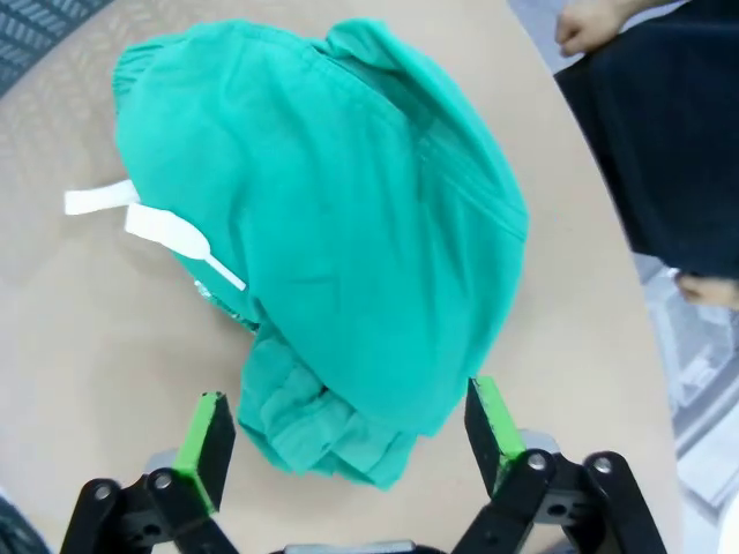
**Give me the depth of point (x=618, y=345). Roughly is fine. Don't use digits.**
thirty centimetres

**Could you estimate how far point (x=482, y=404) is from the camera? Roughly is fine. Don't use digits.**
twelve centimetres

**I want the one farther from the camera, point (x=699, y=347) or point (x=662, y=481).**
point (x=699, y=347)

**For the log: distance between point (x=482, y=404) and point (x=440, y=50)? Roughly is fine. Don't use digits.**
twenty-three centimetres

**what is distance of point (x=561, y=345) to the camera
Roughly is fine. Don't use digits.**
twenty-nine centimetres

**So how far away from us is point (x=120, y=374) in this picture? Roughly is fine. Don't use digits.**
twenty-five centimetres

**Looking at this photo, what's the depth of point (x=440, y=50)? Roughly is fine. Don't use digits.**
twenty-four centimetres

